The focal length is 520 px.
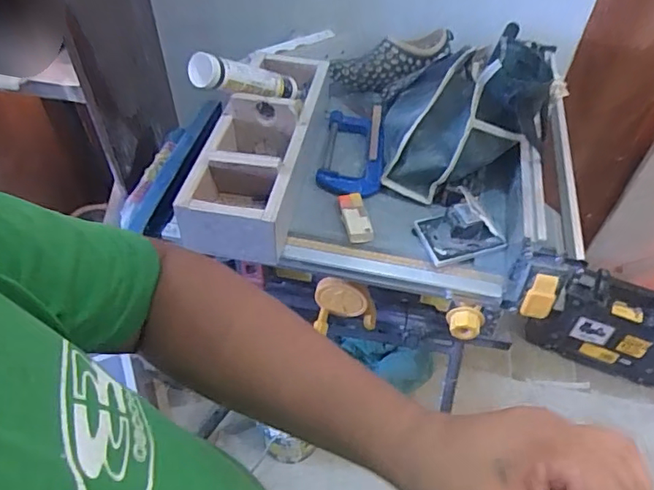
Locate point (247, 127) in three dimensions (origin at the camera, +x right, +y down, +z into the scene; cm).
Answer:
(-12.8, -19.0, 85.4)

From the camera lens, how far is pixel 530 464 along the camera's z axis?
251 millimetres

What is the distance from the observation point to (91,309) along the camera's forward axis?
12.48 inches

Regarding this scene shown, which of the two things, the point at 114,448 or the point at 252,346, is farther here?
the point at 252,346

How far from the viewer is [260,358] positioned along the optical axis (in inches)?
13.14

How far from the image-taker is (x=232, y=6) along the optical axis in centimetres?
141.0

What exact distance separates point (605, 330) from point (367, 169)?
3.214 ft

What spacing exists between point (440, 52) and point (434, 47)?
0.015 meters

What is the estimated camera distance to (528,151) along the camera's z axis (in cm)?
81.1

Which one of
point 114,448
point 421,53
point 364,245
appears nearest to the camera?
point 114,448

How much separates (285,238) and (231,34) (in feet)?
2.919

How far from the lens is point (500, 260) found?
2.561 ft

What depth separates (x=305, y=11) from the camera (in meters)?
1.429

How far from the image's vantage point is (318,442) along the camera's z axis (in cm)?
33.8

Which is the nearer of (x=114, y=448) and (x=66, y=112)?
(x=114, y=448)

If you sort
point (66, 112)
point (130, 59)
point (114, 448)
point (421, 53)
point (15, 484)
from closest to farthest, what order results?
point (15, 484) → point (114, 448) → point (421, 53) → point (130, 59) → point (66, 112)

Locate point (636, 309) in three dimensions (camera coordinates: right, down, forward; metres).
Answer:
(0.831, 0.174, 1.378)

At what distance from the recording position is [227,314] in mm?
355

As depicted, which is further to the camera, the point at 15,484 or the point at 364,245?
the point at 364,245

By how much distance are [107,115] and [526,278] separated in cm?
94.3

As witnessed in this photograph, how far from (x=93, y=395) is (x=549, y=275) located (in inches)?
23.77

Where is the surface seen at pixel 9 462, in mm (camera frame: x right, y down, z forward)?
(-122, 84, 204)

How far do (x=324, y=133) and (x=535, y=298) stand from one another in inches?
18.70
